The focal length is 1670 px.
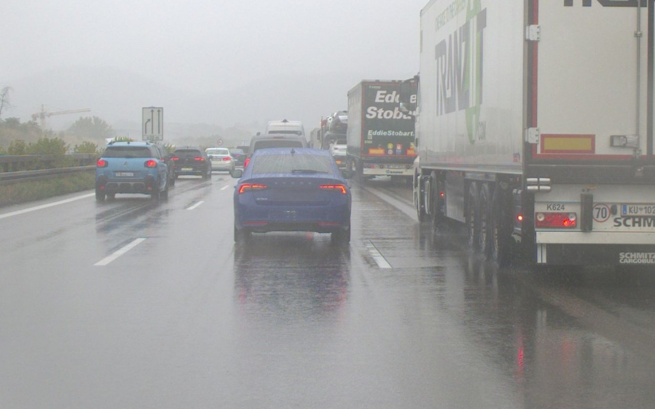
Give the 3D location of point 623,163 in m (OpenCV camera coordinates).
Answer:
(3.00, -0.42, 16.99)

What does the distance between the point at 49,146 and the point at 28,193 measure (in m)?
8.54

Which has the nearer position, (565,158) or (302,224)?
(565,158)

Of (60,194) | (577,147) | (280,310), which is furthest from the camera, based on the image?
(60,194)

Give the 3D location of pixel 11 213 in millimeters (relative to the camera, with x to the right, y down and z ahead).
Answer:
(-6650, 189, 35154)

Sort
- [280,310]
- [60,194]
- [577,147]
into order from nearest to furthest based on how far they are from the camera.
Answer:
[577,147]
[280,310]
[60,194]

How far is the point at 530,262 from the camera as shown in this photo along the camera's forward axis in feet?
55.9

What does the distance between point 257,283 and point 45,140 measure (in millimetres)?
25681

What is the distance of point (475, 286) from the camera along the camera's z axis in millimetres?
17018

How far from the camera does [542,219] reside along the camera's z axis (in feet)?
56.0

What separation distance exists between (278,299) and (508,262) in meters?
7.52

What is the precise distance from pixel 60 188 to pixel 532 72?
99.2 feet

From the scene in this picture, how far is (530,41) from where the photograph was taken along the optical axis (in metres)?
17.0

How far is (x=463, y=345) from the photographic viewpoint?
17.1m

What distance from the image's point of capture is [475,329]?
16.9m

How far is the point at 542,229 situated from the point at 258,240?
773 cm

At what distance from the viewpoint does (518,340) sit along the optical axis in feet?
55.8

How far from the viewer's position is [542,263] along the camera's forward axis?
1702 cm

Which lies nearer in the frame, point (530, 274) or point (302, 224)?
point (530, 274)

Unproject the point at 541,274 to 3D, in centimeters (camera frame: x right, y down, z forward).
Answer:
(217, 70, 1700)

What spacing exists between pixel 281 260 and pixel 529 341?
7.69 meters

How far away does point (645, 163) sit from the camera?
16983 mm

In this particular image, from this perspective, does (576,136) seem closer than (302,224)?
Yes
